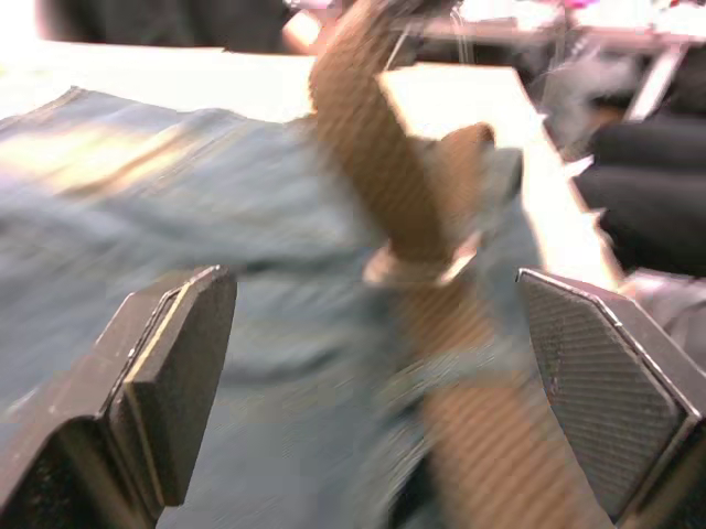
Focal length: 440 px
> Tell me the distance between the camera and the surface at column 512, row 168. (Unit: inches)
The estimated depth of the surface at column 512, row 168 from the camera is 10.8 in.
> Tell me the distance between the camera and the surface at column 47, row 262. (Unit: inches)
The estimated depth of the surface at column 47, row 262 from the camera is 8.8 in.
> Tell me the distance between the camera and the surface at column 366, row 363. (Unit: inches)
The estimated depth of the surface at column 366, row 363 from the camera is 7.3 in.
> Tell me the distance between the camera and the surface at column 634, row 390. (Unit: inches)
The estimated depth of the surface at column 634, row 390 from the camera is 2.5 in.
